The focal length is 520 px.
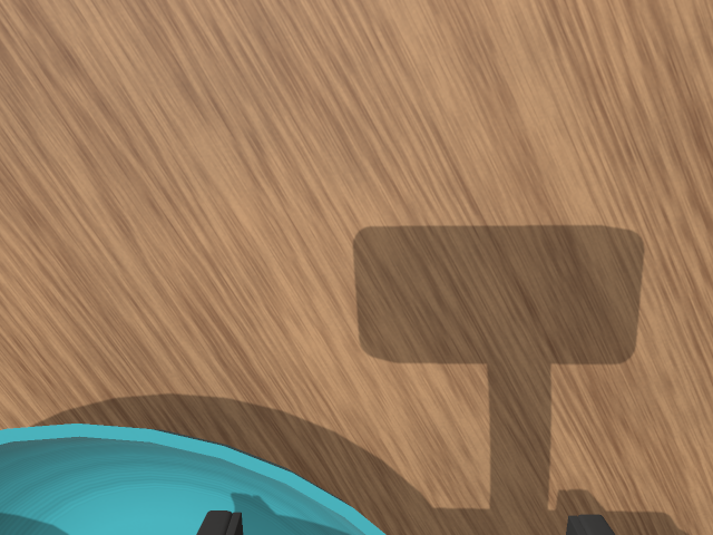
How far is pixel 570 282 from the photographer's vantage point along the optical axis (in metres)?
0.122

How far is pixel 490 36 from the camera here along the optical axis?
0.352ft

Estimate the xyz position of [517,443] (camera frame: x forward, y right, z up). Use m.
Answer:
(0.135, 0.042, -0.046)

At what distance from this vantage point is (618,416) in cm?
13.2

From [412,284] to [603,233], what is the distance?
0.045 m

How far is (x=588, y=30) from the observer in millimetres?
106

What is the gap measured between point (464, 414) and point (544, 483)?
0.031 m

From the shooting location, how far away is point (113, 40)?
11.0 centimetres

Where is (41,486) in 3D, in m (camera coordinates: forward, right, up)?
(0.132, -0.081, -0.056)

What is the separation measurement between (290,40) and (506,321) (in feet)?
0.265

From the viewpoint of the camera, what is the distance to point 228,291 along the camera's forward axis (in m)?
0.126

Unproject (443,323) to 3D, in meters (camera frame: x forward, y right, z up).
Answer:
(0.126, 0.021, -0.014)

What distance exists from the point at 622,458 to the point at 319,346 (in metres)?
0.085

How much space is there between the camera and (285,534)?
14.1 cm

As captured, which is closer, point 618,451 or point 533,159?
point 533,159

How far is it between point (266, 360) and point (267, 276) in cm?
2.2

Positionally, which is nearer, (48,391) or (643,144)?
(643,144)

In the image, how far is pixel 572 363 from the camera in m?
0.128

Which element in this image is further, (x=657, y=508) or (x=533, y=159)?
(x=657, y=508)

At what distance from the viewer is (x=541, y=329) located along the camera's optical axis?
126 mm

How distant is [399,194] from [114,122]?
0.066m
